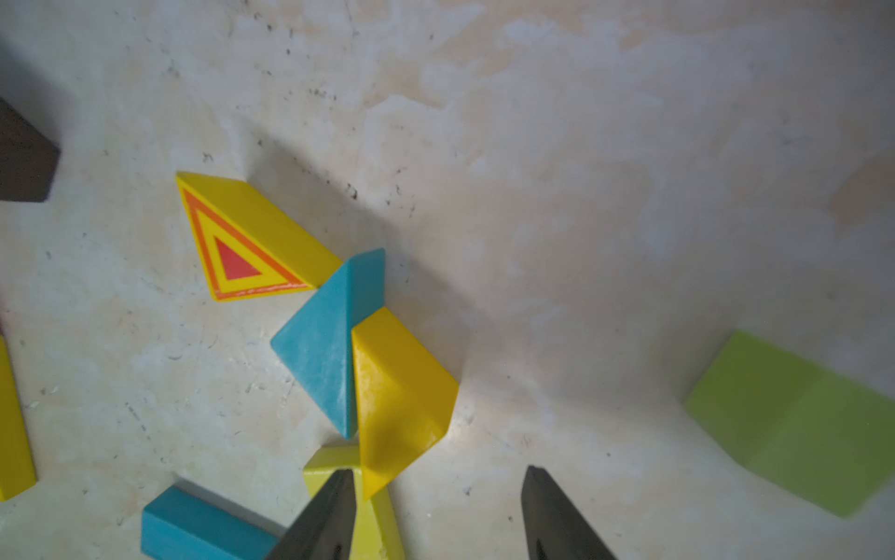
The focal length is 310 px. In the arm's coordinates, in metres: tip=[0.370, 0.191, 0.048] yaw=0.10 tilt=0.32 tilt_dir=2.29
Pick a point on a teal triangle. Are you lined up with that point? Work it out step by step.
Teal triangle: at (319, 348)
Where the gripper would land: (459, 413)
Error right in the picture ~ -0.042 m
Error up in the picture ~ 0.033 m
Picture right, in the arm's axes = (cos(yaw), sin(yaw)) = (cos(0.10), sin(0.10)) = (0.995, 0.100)
Picture up, in the arm's axes = (-sin(yaw), cos(yaw)) = (-0.100, 0.995)
Move = error right * picture right + error up * picture up = -0.042 * (0.995, 0.100) + 0.033 * (-0.100, 0.995) = (-0.045, 0.029) m
Goal = tip + move = (0.370, 0.191) + (-0.045, 0.029) = (0.325, 0.220) m
Length of the move = sqrt((-0.045)**2 + 0.029**2) = 0.054 m
Lined up (within 0.02 m)? 0.054 >= 0.02, so no
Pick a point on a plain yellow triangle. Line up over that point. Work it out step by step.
Plain yellow triangle: at (402, 398)
Where the gripper would land: (459, 413)
Error right in the picture ~ -0.014 m
Error up in the picture ~ 0.021 m
Picture right, in the arm's axes = (cos(yaw), sin(yaw)) = (cos(0.10), sin(0.10)) = (0.995, 0.100)
Picture up, in the arm's axes = (-sin(yaw), cos(yaw)) = (-0.100, 0.995)
Move = error right * picture right + error up * picture up = -0.014 * (0.995, 0.100) + 0.021 * (-0.100, 0.995) = (-0.016, 0.019) m
Goal = tip + move = (0.370, 0.191) + (-0.016, 0.019) = (0.354, 0.210) m
Length of the move = sqrt((-0.016)**2 + 0.019**2) = 0.025 m
Lined up before the move (within 0.02 m)? 0.025 >= 0.02, so no
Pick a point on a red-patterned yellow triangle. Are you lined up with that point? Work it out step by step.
Red-patterned yellow triangle: at (241, 248)
Where the gripper would land: (459, 413)
Error right in the picture ~ -0.069 m
Error up in the picture ~ 0.063 m
Picture right, in the arm's axes = (cos(yaw), sin(yaw)) = (cos(0.10), sin(0.10)) = (0.995, 0.100)
Picture up, in the arm's axes = (-sin(yaw), cos(yaw)) = (-0.100, 0.995)
Move = error right * picture right + error up * picture up = -0.069 * (0.995, 0.100) + 0.063 * (-0.100, 0.995) = (-0.075, 0.056) m
Goal = tip + move = (0.370, 0.191) + (-0.075, 0.056) = (0.295, 0.247) m
Length of the move = sqrt((-0.075)**2 + 0.056**2) = 0.094 m
Lined up (within 0.02 m)? 0.094 >= 0.02, so no
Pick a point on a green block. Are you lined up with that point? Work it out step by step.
Green block: at (793, 421)
Where the gripper would land: (459, 413)
Error right in the picture ~ 0.087 m
Error up in the picture ~ 0.026 m (as if seen from straight overhead; perspective puts the point's pixel below the landing spot)
Picture right, in the arm's axes = (cos(yaw), sin(yaw)) = (cos(0.10), sin(0.10)) = (0.995, 0.100)
Picture up, in the arm's axes = (-sin(yaw), cos(yaw)) = (-0.100, 0.995)
Move = error right * picture right + error up * picture up = 0.087 * (0.995, 0.100) + 0.026 * (-0.100, 0.995) = (0.084, 0.035) m
Goal = tip + move = (0.370, 0.191) + (0.084, 0.035) = (0.454, 0.226) m
Length of the move = sqrt(0.084**2 + 0.035**2) = 0.091 m
Lined up (within 0.02 m)? 0.091 >= 0.02, so no
